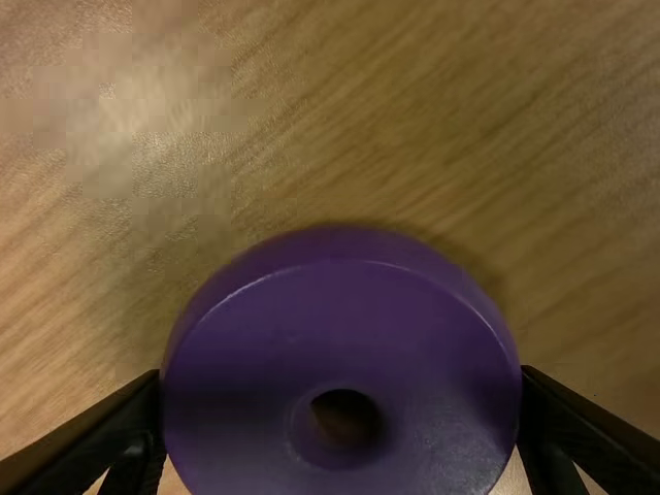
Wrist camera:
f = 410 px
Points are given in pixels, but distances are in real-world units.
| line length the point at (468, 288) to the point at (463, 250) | 13 millimeters |
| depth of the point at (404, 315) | 74 millimeters |
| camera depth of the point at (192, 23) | 76 millimeters |
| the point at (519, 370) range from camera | 79 millimeters |
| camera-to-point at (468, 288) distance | 80 millimeters |
